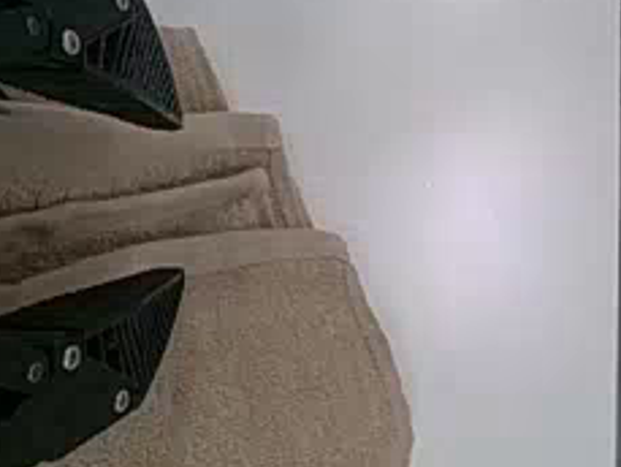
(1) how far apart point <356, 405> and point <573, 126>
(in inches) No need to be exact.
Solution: 11 in
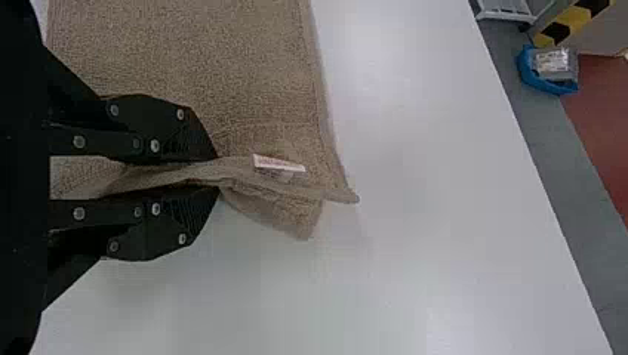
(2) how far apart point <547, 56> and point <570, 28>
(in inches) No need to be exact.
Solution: 11 in
